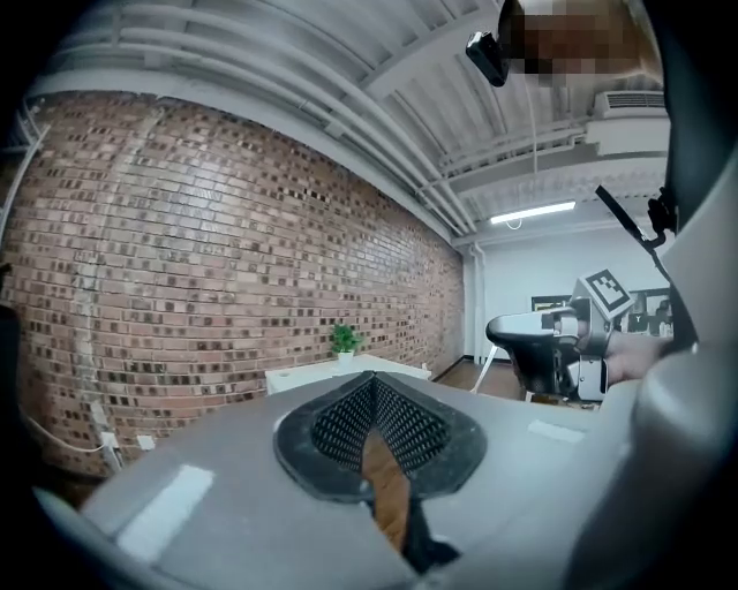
Looking at this photo, what's the depth of the point at (x=482, y=233) (metres)? Leave out the unit. Answer: 2.80
Please estimate how far the point at (x=522, y=308) lies from the point at (x=482, y=233). Report lengths in metres. Leave out the unit. Answer: 1.64
Of the two, the point at (x=253, y=251) and the point at (x=451, y=302), which is closest to the camera? Answer: point at (x=253, y=251)
From this vantage point, how far off is the point at (x=522, y=308) (metres)? Leave out the unit. Answer: 2.72
